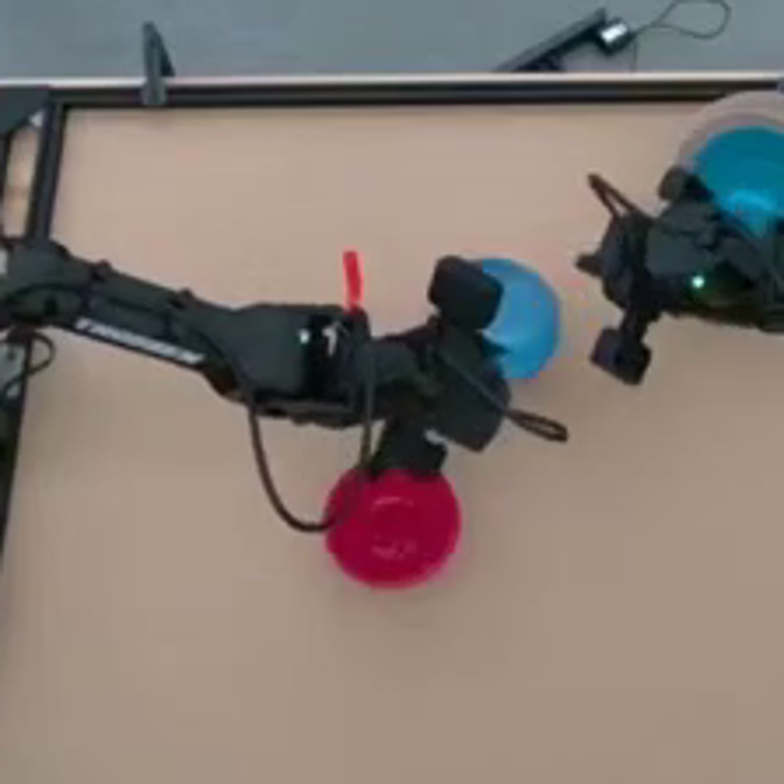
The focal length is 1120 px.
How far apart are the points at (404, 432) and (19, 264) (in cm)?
36.5
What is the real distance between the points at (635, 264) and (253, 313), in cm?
29.7
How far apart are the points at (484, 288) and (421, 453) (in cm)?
15.5
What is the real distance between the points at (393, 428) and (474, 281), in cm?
15.7
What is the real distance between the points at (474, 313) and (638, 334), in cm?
13.9
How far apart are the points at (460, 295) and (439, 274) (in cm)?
2.7
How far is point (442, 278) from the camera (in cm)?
89.5
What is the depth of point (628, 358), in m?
0.905
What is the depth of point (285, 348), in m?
0.781
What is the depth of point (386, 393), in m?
0.790
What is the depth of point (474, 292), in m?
0.875
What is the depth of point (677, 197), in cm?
92.4
